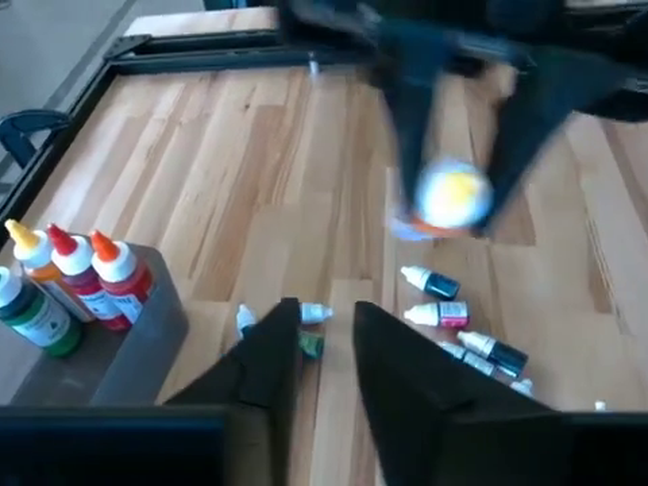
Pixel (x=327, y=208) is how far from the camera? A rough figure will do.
Estimated at 0.44 m.
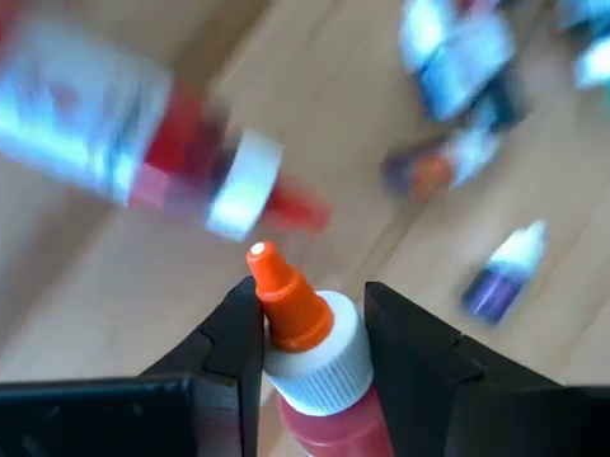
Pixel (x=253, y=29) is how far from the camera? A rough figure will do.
Estimated at 0.15 m.
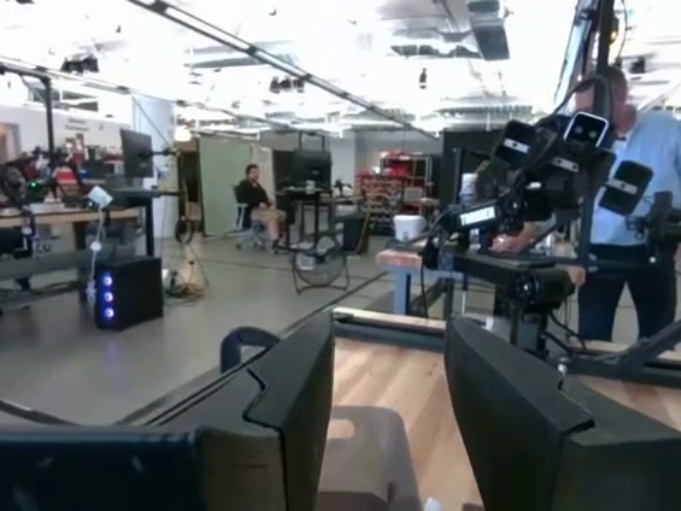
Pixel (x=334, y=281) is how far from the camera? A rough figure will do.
Estimated at 4.84 m.
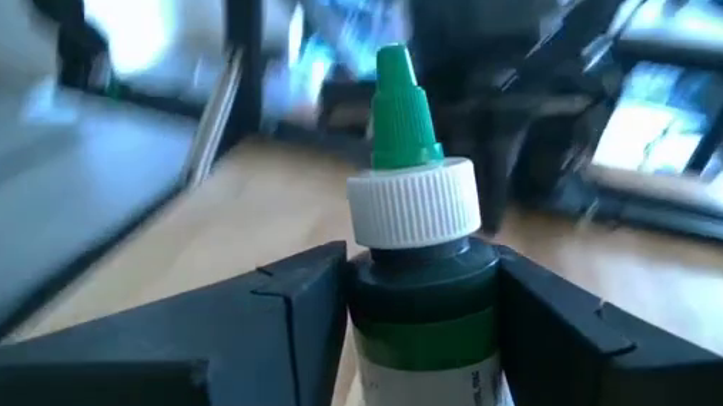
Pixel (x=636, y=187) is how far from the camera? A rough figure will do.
Estimated at 0.56 m.
